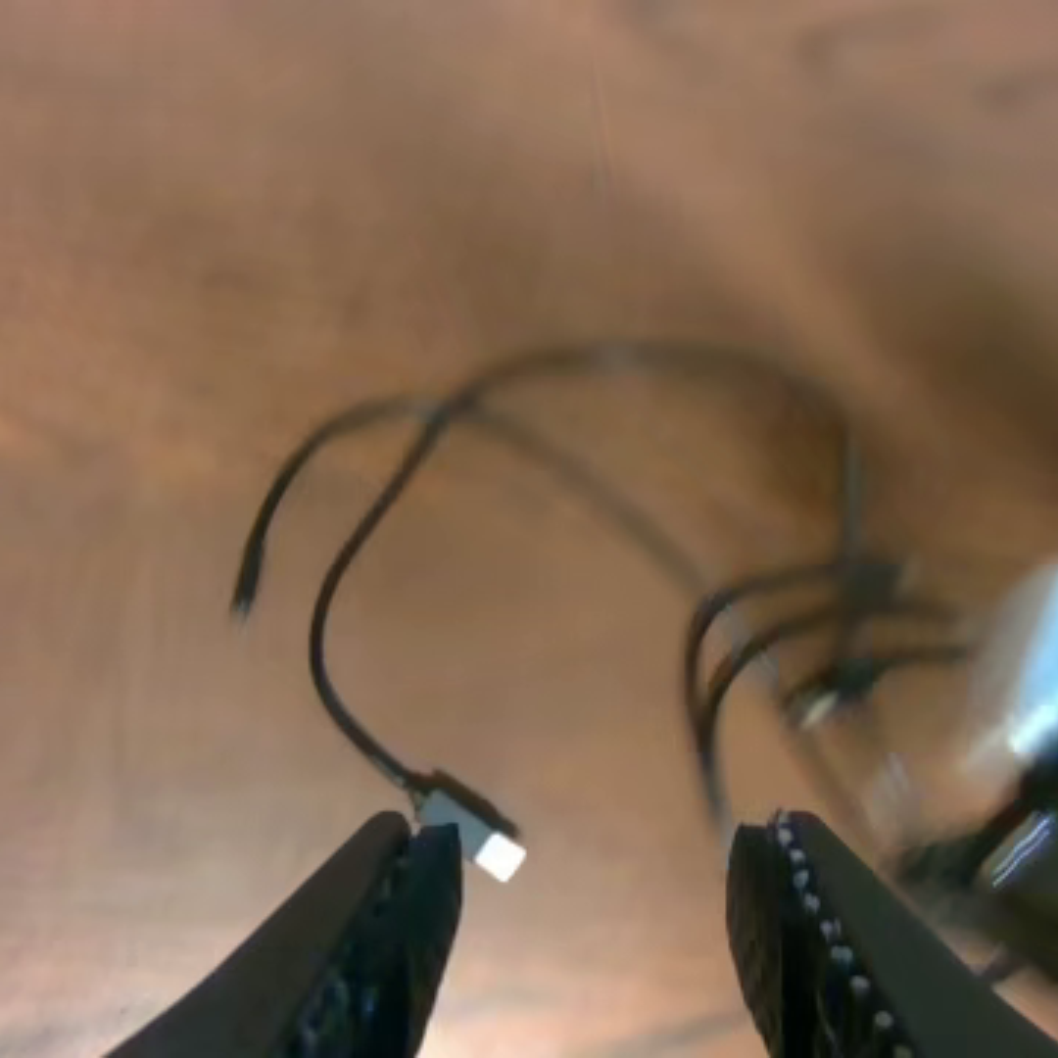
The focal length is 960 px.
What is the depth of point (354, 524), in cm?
36.2
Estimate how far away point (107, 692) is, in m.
0.328
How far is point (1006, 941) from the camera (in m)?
0.218
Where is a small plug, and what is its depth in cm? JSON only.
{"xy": [483, 833], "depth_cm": 34.9}
